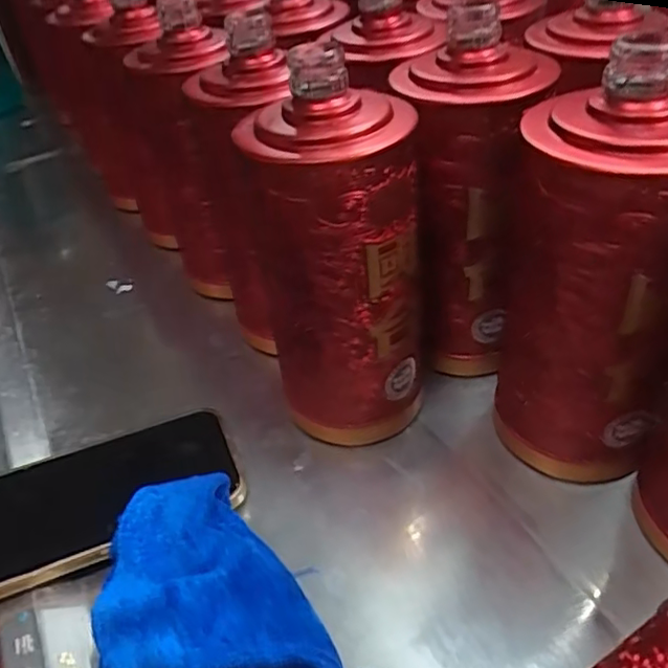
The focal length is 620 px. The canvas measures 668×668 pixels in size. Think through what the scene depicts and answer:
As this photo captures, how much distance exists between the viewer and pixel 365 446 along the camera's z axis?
36.4 cm

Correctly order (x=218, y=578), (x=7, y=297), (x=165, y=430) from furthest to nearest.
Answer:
(x=7, y=297) → (x=165, y=430) → (x=218, y=578)

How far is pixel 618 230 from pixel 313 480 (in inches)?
8.04

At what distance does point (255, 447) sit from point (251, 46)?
9.45 inches

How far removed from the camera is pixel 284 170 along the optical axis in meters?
0.27

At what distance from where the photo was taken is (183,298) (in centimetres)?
51.0

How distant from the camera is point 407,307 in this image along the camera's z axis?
1.057 feet

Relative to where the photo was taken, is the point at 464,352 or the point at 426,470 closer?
the point at 426,470

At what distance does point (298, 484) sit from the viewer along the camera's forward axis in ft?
1.14

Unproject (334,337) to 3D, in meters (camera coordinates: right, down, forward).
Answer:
(0.000, 0.002, 0.315)

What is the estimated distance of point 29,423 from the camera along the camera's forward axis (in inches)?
15.66

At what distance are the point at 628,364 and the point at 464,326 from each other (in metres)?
0.12

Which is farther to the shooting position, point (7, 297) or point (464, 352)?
point (7, 297)

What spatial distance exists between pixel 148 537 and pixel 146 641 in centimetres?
4.6

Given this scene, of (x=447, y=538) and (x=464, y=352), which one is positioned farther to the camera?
(x=464, y=352)

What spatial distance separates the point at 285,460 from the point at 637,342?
0.20m

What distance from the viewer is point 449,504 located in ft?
1.08

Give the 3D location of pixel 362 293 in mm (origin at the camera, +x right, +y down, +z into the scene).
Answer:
(14, -19, 301)

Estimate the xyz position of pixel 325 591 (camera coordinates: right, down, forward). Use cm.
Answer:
(-0.4, 12.1, 29.4)

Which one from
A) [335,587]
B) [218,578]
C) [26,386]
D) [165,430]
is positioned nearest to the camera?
[218,578]

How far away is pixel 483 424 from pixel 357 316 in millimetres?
114

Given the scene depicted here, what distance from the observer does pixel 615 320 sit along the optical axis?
26.2 cm

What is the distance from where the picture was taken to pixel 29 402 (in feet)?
1.36
